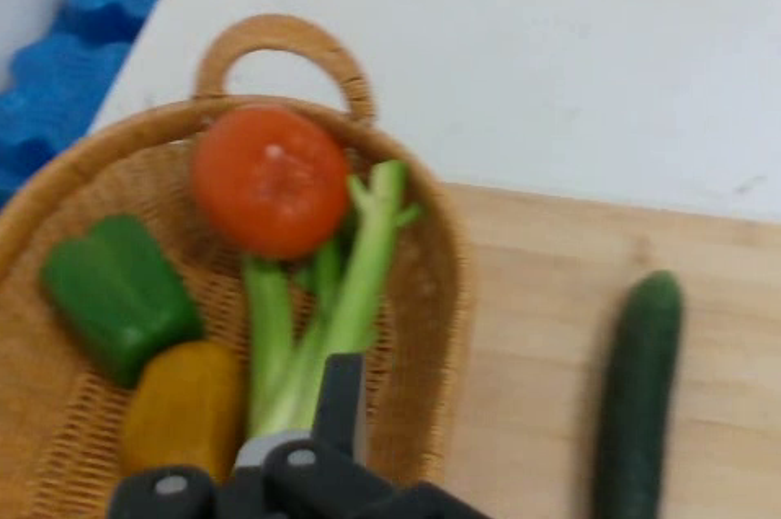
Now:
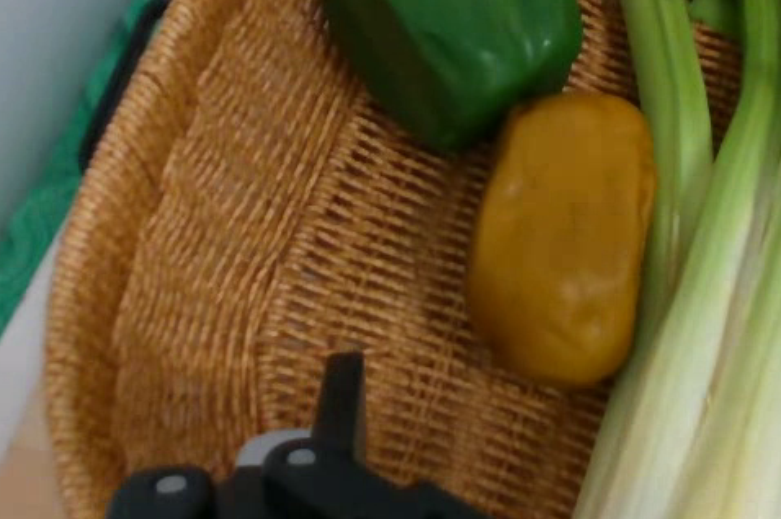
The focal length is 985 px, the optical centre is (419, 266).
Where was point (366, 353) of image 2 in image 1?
[84, 517]
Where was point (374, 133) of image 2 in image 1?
[96, 381]
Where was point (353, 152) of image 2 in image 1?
[81, 395]
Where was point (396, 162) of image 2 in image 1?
[108, 397]
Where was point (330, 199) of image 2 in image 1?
[65, 426]
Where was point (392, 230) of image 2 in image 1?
[103, 440]
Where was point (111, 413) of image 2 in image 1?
out of view
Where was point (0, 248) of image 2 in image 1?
out of view
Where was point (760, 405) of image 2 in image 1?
hidden
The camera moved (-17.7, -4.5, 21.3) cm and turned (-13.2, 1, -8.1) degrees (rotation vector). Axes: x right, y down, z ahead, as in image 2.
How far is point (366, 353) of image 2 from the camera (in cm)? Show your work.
Match in image 1: (84, 517)
Lens distortion: small
Corrected for the turn = (84, 517) rotated by (13.2, -1, 8.1) degrees = (58, 237)
Shift in x = 58 - 366 = -308 px
Pixels from centre = 58 - 419 = -361 px
Depth = (focal length · move right - pixels from centre · move ahead) / shift = (985 · (-17.7) - (-361) · 21.3) / (-308) = (-17434.5 - (-7689.3)) / (-308) = -9745.2 / (-308) = 31.6 cm
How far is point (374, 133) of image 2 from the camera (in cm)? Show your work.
Match in image 1: (96, 381)
Lens distortion: small
Corrected for the turn = (96, 381) rotated by (13.2, -1, 8.1) degrees = (78, 105)
Shift in x = 78 - 374 = -296 px
Pixels from centre = 78 - 419 = -341 px
Depth = (focal length · move right - pixels from centre · move ahead) / shift = (985 · (-17.7) - (-341) · 21.3) / (-296) = (-17434.5 - (-7263.3)) / (-296) = -10171.2 / (-296) = 34.4 cm
